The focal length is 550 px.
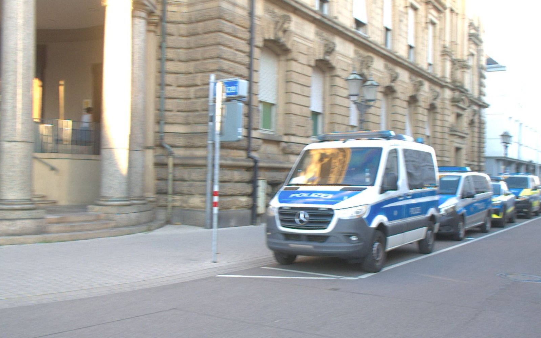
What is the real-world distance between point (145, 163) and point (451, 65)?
27.9 metres

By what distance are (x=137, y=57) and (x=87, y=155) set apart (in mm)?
5209

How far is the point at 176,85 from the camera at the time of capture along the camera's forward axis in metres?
16.7

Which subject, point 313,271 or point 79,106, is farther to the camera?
point 79,106

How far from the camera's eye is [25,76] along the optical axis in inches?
458

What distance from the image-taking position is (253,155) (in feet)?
57.5

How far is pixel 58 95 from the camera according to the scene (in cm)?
2007

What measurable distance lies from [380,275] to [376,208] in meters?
1.03

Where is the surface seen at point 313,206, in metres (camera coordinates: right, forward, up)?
(0.71, 9.00, -0.59)

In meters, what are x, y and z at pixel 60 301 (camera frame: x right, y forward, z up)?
(-2.70, 7.00, -1.63)

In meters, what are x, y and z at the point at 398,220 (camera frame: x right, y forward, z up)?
(2.36, 10.08, -0.89)

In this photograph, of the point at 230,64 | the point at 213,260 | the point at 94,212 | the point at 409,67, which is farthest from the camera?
the point at 409,67

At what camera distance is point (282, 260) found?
10029 millimetres

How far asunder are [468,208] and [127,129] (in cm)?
962

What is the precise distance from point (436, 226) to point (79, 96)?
13.5 meters

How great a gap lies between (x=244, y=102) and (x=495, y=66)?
41.1m

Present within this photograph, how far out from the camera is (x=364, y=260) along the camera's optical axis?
29.7ft

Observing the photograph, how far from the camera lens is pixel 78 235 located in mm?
12045

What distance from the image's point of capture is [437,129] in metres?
34.5

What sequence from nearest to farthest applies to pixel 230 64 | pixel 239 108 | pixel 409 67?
pixel 239 108, pixel 230 64, pixel 409 67

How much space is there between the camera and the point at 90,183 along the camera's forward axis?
55.0 ft

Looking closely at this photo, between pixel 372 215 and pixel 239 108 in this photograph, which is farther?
pixel 239 108

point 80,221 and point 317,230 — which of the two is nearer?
point 317,230
